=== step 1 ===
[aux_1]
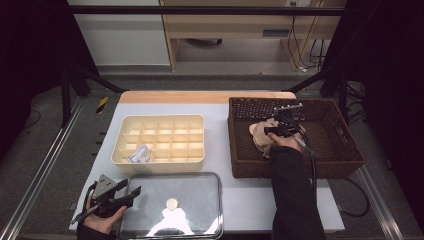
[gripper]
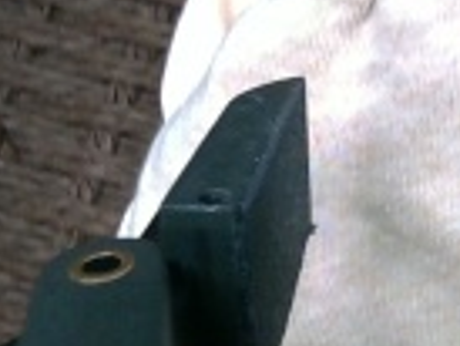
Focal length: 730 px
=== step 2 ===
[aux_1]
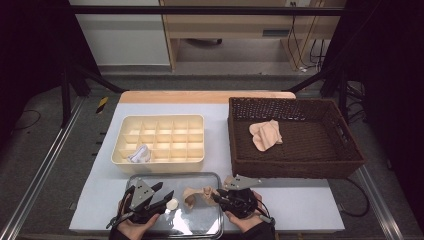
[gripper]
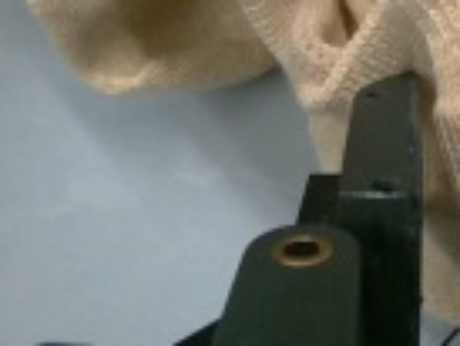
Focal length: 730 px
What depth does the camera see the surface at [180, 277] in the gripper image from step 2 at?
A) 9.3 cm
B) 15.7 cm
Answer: B
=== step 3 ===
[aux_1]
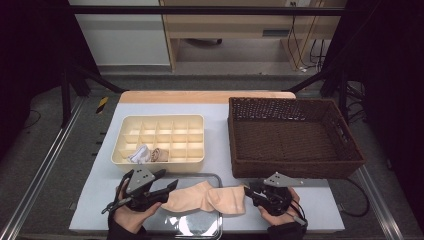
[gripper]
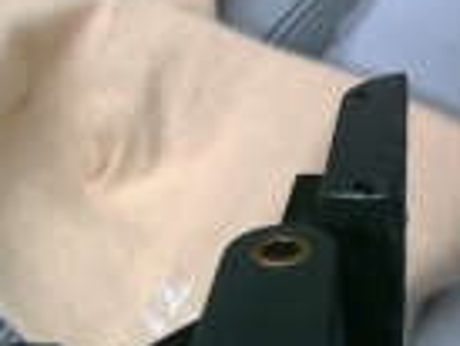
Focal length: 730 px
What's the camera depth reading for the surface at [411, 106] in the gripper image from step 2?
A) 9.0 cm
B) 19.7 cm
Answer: A
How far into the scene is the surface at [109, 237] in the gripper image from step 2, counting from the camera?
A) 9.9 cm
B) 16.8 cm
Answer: B
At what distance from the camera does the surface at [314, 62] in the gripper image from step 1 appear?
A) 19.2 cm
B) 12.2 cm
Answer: B
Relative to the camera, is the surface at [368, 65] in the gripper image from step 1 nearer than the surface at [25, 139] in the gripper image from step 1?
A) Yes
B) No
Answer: A
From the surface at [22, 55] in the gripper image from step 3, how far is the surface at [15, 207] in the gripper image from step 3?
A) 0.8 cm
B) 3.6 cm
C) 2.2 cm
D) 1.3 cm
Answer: B
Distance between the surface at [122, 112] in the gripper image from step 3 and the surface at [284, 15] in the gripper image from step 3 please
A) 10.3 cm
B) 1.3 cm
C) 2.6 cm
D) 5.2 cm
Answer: D
